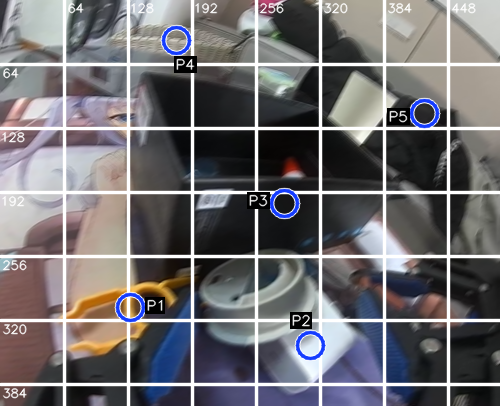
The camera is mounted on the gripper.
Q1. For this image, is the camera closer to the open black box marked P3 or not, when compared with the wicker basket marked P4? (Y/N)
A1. Y.

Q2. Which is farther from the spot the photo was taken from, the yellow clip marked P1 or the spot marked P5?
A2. spot marked P5

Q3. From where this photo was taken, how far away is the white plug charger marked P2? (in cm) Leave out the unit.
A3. 11

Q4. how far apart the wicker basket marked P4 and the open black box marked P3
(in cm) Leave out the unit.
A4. 83

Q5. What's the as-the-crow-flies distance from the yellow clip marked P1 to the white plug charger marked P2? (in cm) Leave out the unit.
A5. 9

